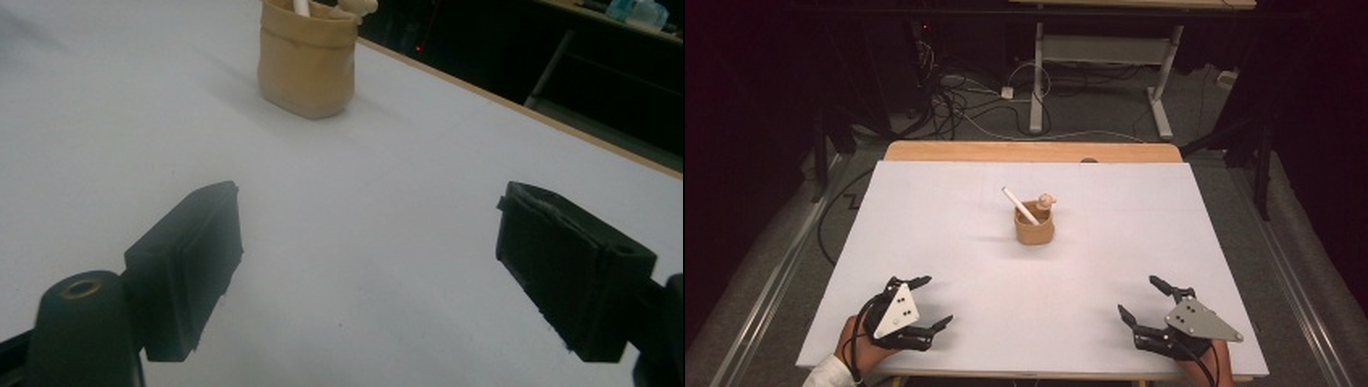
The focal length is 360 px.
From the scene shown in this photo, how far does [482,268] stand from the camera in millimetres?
205

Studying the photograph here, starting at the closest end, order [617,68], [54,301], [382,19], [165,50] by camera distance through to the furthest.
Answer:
1. [54,301]
2. [165,50]
3. [617,68]
4. [382,19]

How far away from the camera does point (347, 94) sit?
1.008 ft

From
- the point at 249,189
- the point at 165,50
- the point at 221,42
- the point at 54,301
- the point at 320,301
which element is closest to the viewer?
the point at 54,301

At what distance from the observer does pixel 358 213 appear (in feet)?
0.72

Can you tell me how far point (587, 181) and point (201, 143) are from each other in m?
0.33

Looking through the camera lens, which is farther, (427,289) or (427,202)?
(427,202)

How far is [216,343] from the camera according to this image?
0.14m

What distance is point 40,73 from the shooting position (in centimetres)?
27.0

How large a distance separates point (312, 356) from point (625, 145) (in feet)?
5.92

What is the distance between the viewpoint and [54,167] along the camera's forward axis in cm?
19.6

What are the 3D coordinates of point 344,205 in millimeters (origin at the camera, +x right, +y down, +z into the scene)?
(2, 7, 222)

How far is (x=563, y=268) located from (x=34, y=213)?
214mm

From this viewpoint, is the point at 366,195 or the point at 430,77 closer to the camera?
the point at 366,195

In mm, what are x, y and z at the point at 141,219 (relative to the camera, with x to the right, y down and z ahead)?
(-100, 13, 179)

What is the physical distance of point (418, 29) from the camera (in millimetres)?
1944

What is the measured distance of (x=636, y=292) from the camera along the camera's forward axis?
6.6 centimetres

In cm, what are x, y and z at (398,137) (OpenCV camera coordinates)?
(4.9, -4.8, 31.0)

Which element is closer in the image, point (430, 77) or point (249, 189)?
point (249, 189)

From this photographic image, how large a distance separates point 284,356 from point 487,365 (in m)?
0.09

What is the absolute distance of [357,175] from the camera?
25.1 cm

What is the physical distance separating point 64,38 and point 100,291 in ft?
1.24

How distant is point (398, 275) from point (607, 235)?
125mm
